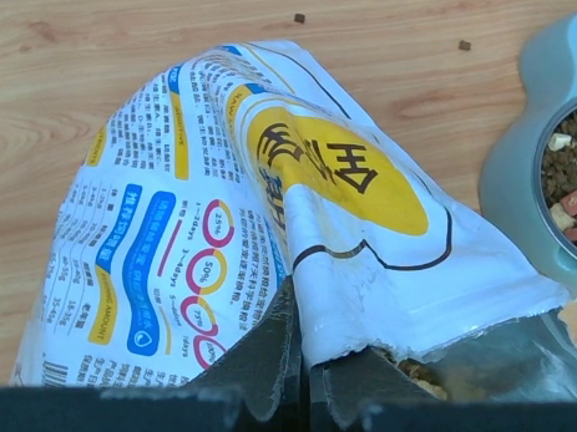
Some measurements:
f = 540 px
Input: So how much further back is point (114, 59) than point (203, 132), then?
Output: 23 cm more distance.
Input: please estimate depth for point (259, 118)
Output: Around 17 cm.
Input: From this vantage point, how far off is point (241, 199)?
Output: About 18 cm from the camera.
